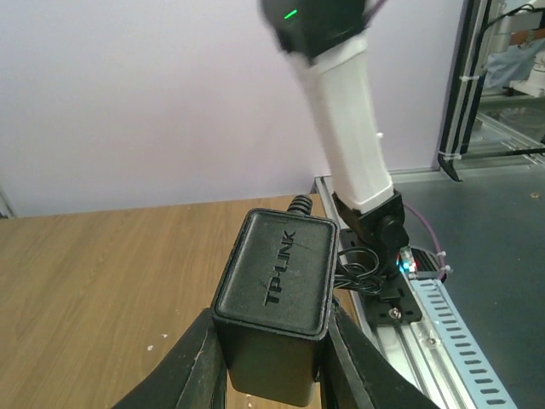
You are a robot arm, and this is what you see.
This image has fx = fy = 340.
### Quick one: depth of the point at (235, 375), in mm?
96 mm

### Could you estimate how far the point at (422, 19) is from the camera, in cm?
59.5 cm

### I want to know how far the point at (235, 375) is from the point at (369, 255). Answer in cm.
38.4 cm

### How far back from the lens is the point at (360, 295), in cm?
46.3 cm

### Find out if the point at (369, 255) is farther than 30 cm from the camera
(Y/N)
Y

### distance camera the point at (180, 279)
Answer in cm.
52.8 cm

